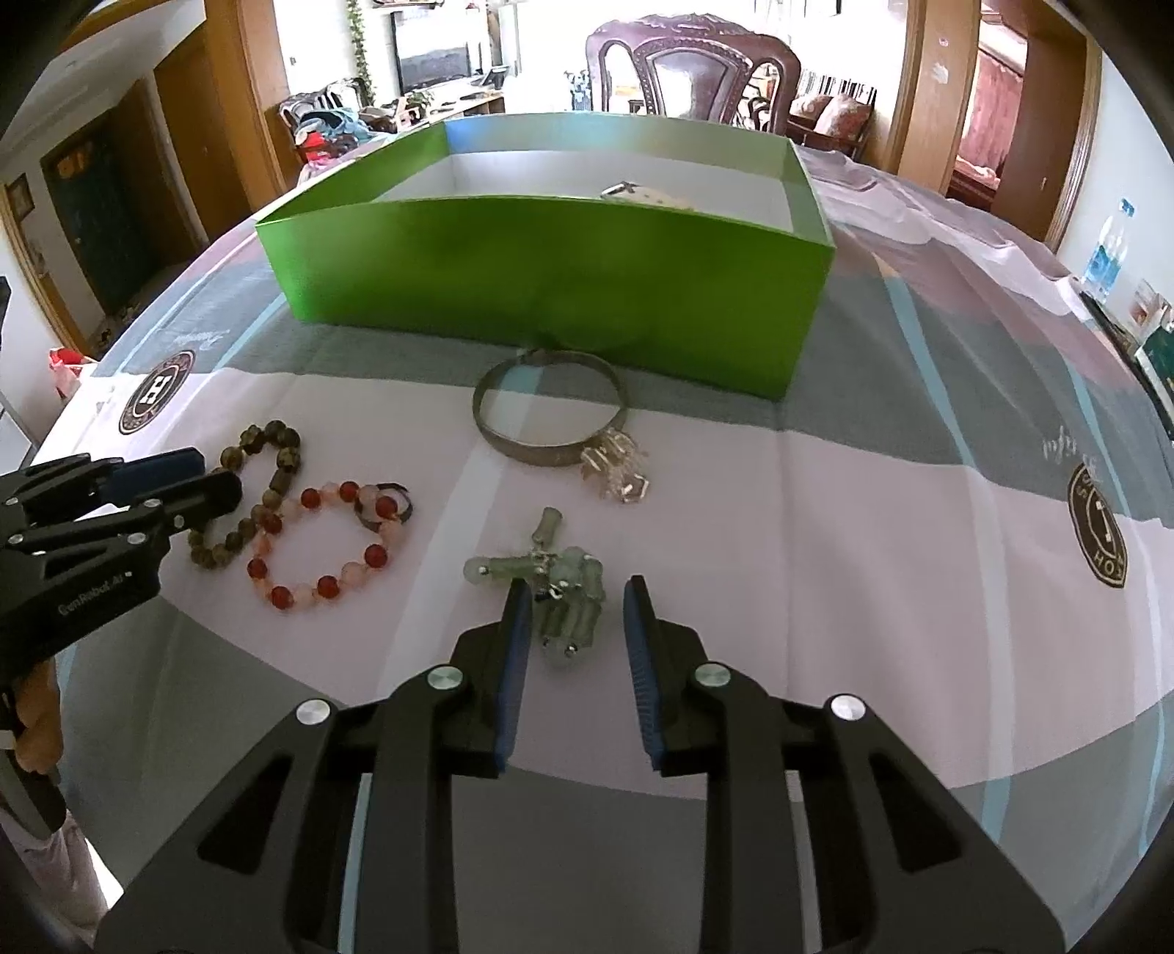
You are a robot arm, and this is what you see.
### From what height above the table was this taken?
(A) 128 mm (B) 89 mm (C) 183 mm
(A)

